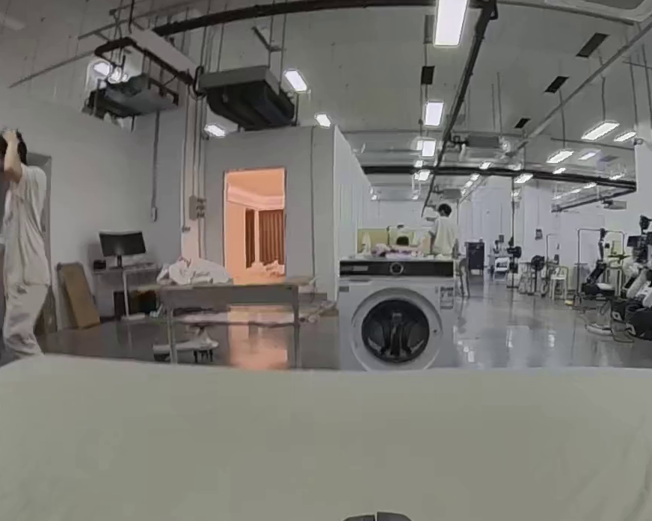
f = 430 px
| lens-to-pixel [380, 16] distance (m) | 6.98 |
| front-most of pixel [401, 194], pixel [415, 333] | pixel [415, 333] |
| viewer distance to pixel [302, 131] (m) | 7.22 |
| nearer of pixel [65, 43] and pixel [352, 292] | pixel [352, 292] |
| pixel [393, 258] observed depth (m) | 2.12 |
